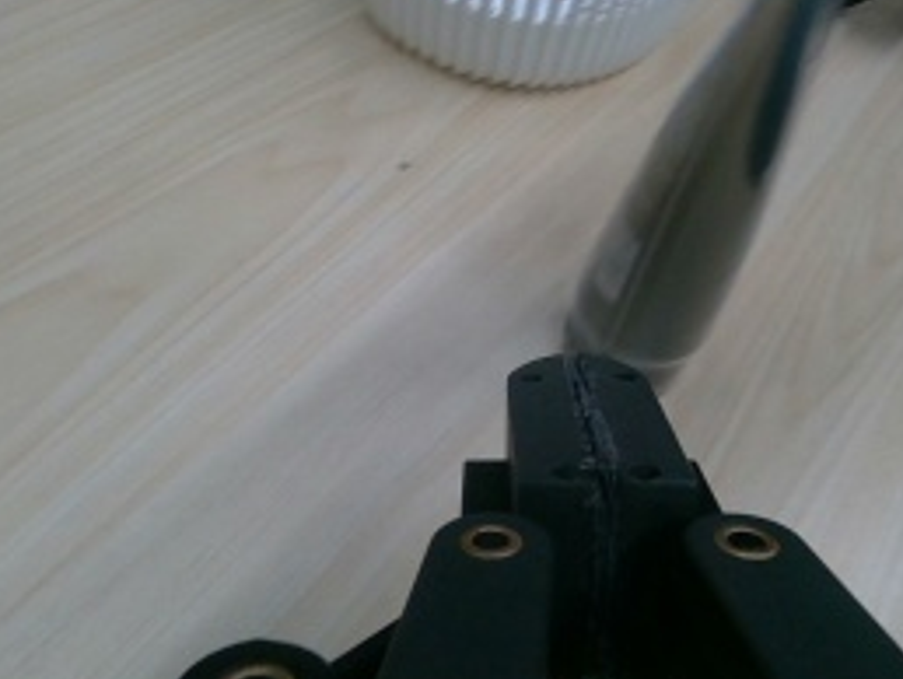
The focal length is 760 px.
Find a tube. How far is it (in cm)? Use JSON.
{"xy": [691, 211], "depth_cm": 16.6}
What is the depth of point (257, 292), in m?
0.221
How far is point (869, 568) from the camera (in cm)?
20.4
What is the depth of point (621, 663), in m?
0.083
